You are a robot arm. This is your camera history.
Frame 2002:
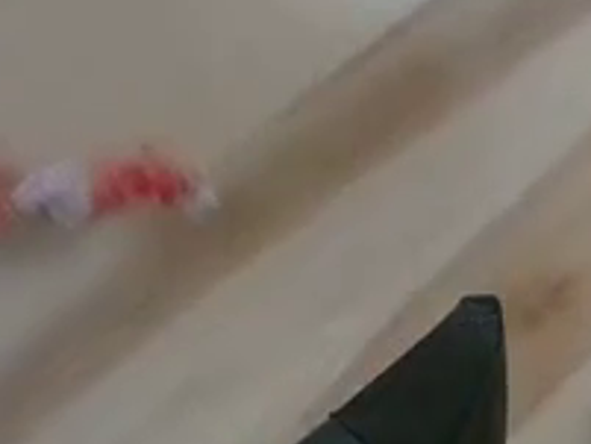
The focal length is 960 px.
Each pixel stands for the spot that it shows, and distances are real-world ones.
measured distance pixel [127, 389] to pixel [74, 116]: 0.05 m
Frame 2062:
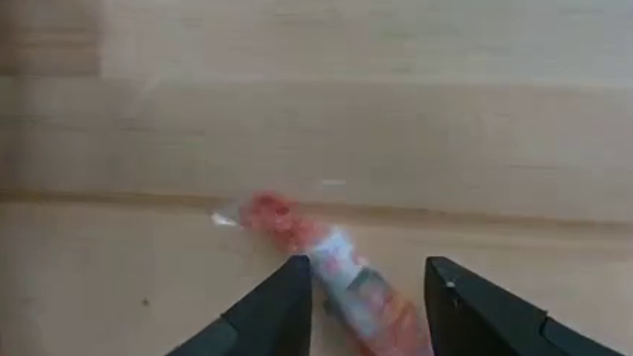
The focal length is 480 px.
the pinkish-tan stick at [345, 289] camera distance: 0.11 m
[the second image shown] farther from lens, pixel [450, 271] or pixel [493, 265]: pixel [493, 265]
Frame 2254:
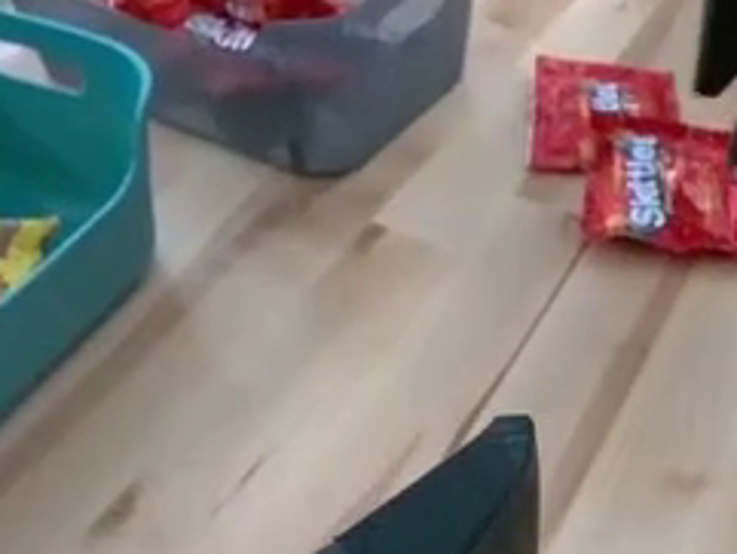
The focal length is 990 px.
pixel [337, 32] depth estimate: 0.40 m
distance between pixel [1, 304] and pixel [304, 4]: 0.22 m
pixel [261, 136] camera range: 0.45 m
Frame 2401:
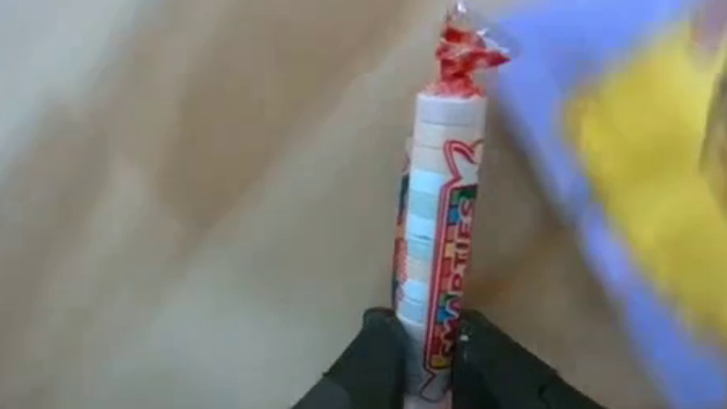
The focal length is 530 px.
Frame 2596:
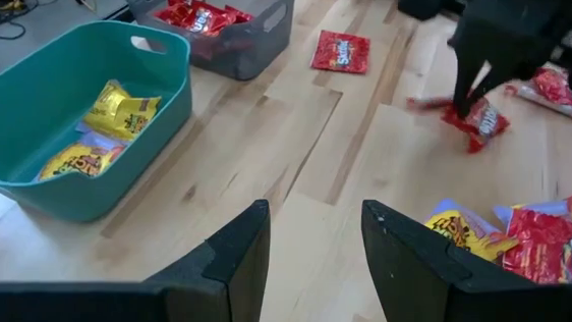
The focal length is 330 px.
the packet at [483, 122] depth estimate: 0.35 m
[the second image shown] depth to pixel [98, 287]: 0.13 m
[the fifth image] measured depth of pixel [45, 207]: 0.25 m
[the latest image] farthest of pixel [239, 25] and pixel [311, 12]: pixel [311, 12]
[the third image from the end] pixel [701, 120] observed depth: 0.46 m
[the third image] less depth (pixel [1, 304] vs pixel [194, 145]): pixel [1, 304]
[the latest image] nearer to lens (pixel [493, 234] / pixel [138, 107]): pixel [493, 234]
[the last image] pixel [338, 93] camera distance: 0.40 m
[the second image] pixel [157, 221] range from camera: 0.13 m
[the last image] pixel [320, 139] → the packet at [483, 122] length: 0.18 m
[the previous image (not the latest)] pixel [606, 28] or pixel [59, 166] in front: pixel [606, 28]
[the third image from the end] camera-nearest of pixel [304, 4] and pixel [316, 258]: pixel [316, 258]
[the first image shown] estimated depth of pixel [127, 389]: 0.20 m
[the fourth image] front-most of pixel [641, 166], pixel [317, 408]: pixel [317, 408]
